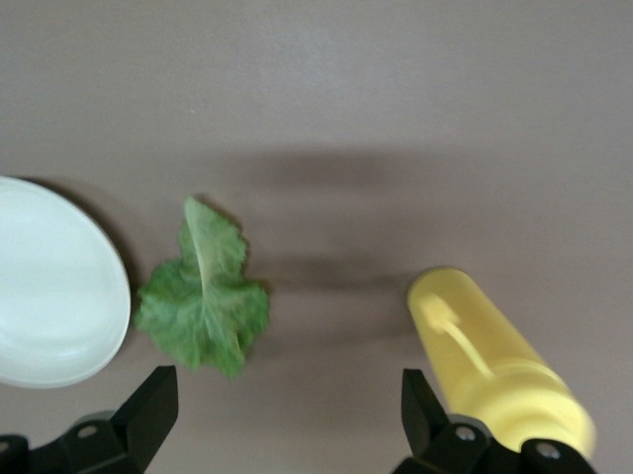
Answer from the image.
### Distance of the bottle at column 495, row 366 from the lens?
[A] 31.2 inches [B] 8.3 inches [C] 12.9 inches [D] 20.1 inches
[B] 8.3 inches

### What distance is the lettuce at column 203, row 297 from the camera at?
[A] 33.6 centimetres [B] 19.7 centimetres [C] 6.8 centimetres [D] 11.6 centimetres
[A] 33.6 centimetres

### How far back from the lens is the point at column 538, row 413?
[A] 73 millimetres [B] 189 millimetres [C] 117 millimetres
[B] 189 millimetres

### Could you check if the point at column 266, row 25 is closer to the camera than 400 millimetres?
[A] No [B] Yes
[B] Yes

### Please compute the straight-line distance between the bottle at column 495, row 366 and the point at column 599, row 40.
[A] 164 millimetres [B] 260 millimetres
[B] 260 millimetres

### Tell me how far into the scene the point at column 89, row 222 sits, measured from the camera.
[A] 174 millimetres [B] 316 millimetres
[B] 316 millimetres

